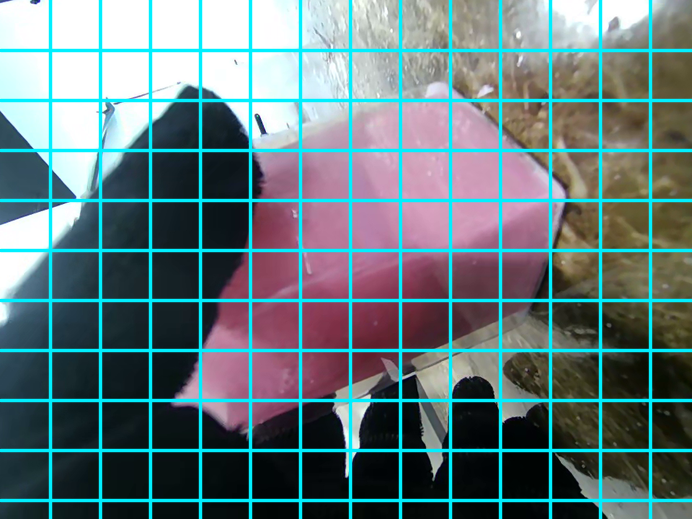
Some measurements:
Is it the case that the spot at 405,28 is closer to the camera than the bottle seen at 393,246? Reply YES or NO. NO
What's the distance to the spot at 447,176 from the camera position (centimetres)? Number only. 9
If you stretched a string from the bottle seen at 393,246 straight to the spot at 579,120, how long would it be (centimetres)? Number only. 4
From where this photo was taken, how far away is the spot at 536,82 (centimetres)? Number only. 8
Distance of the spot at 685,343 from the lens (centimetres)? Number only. 7
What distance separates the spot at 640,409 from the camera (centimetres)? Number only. 9
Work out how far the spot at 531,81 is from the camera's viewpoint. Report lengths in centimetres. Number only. 8
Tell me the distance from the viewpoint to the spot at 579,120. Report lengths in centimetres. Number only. 8
